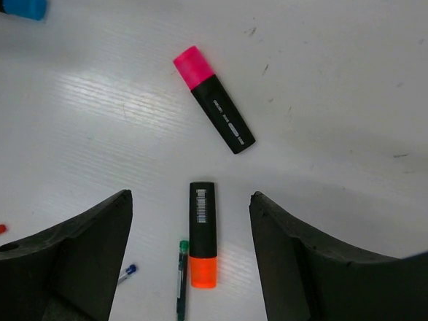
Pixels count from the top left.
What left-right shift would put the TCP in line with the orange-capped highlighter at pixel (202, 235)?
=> Right: 0.7 cm.
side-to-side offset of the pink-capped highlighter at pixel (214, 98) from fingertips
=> Right: 1.7 cm.
